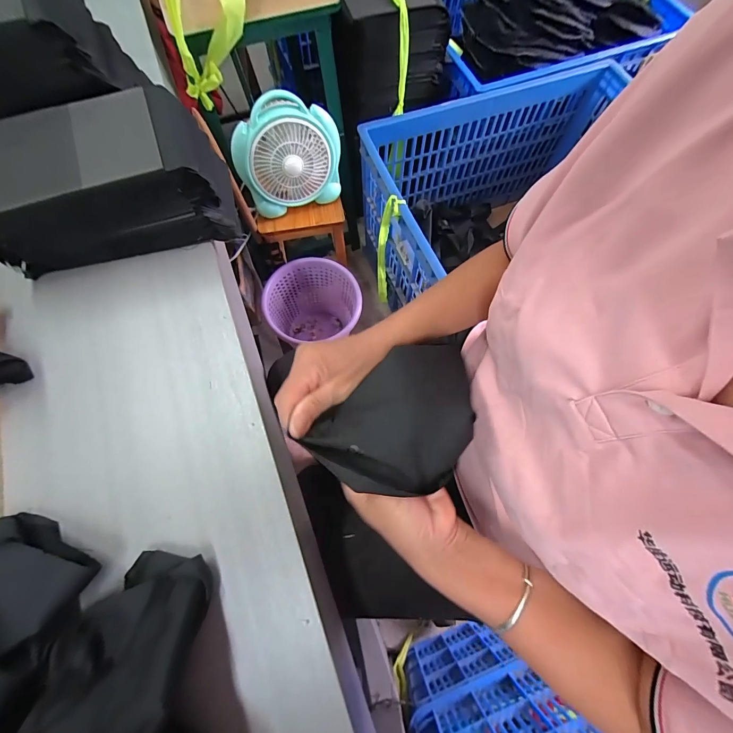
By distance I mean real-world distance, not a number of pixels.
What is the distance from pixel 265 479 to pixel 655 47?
163.7 centimetres

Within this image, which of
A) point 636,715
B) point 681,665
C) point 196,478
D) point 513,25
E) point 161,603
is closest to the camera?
point 681,665

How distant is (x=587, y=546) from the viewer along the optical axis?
0.720ft

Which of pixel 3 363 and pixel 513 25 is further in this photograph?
pixel 513 25

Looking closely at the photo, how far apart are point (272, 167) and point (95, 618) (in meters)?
0.825

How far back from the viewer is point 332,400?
31.2 cm

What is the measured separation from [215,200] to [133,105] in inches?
6.04

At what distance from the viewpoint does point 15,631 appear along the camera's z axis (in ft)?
0.961

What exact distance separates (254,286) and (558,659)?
1.038m

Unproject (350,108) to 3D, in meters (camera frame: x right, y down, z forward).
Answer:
(-0.044, -0.722, 0.980)

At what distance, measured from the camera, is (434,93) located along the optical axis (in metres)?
1.071

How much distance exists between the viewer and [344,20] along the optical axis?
0.802 meters

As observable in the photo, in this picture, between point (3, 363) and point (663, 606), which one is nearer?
point (663, 606)

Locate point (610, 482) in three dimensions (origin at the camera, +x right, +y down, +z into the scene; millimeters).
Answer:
(147, 70, 211)

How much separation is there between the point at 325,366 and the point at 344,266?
76.6 cm

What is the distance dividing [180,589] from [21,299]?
1.449 feet

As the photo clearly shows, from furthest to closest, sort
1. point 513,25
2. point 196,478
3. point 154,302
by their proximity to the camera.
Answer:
point 513,25 > point 154,302 > point 196,478

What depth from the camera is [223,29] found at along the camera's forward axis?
0.666 metres

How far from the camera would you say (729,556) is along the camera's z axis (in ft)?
0.506

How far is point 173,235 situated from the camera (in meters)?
0.480

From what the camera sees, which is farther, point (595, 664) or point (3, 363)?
point (3, 363)

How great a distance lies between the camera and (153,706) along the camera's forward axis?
254 millimetres

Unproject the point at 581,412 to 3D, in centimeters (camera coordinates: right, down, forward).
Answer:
(14.0, 3.0, 22.7)
